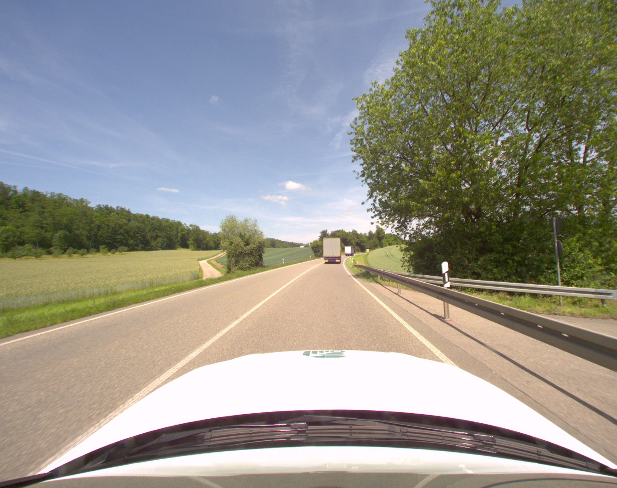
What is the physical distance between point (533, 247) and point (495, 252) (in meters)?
1.32

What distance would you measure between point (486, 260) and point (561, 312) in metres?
3.76

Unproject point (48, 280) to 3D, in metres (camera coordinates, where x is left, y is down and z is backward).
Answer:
(30.79, 4.38, -32.14)

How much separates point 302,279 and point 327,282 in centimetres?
228

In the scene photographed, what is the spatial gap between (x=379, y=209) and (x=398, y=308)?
31.0 ft

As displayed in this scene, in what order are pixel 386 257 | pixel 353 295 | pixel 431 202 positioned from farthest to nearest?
pixel 386 257 > pixel 431 202 > pixel 353 295

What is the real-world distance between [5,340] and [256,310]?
4.75 m

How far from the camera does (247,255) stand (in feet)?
132

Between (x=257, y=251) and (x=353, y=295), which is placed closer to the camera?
(x=353, y=295)

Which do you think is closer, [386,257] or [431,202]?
[431,202]

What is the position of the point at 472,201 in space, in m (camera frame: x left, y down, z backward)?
(-6.81, -1.72, -10.50)

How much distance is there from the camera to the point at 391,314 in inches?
245

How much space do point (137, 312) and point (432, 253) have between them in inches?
506

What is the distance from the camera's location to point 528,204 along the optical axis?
34.0ft

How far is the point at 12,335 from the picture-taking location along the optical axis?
5.50 meters

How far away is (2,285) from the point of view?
28.1 m

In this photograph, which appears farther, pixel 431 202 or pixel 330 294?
pixel 431 202

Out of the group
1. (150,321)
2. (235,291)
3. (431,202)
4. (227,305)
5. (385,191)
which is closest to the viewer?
(150,321)

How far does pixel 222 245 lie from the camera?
37.9 metres

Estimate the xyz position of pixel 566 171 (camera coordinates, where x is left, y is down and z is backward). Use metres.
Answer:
(-8.35, -2.30, -8.07)

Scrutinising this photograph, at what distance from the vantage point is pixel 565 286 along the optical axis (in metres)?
8.19

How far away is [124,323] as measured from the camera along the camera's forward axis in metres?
6.09

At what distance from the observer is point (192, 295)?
1024cm
